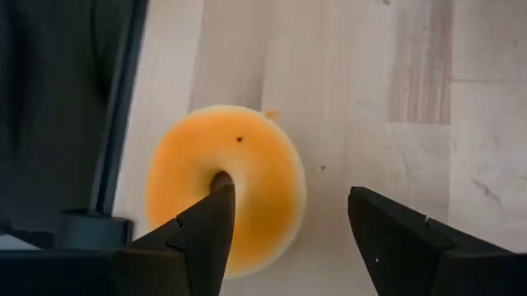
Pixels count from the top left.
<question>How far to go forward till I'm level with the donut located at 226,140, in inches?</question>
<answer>approximately 0.6 in</answer>
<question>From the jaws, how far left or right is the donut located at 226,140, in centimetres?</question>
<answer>left: 2.8 cm</answer>
